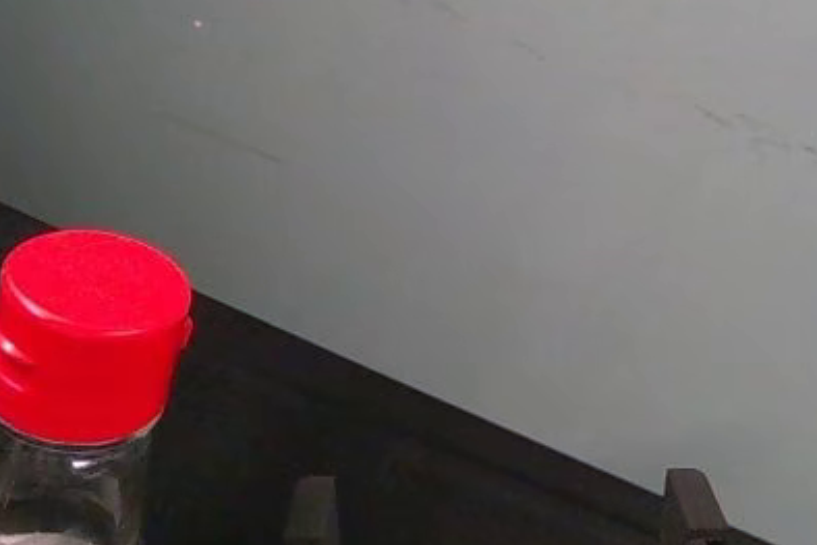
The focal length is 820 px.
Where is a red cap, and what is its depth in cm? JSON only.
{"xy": [88, 326], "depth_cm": 11.9}
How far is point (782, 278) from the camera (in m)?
0.670
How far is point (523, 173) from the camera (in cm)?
68.1
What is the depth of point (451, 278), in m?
0.727
